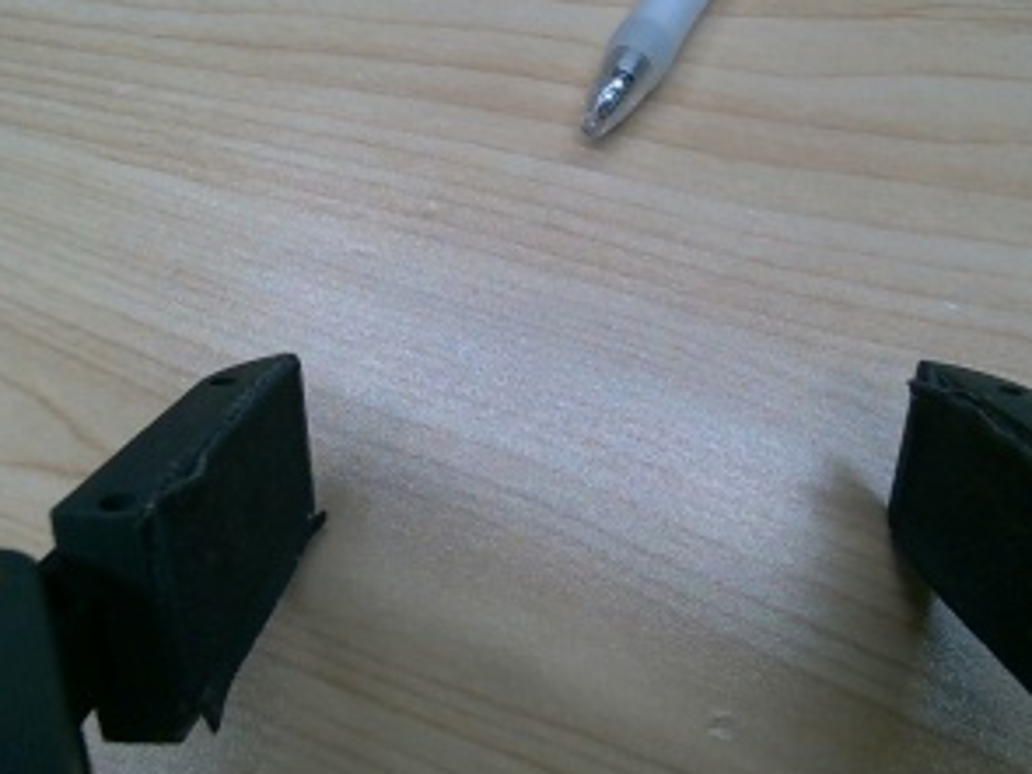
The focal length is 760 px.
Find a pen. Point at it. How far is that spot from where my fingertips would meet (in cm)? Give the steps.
Where the fingertips would meet: at (597, 422), depth ≈ 11.2 cm
Pen: at (655, 29), depth ≈ 13.2 cm
Ahead = object depth - fingertip depth = 13.2 - 11.2 = 2.0 cm
Right of the fingertips ≈ 1.2 cm
Down from the fingertips ≈ -6.7 cm
Straight-line distance = √(ahead² + right² + down²) = √(2.0² + 1.2² + (-6.7)²) = 7.1 cm
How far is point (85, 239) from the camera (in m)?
0.122
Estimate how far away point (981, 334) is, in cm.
11.5
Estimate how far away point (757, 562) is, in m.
0.099
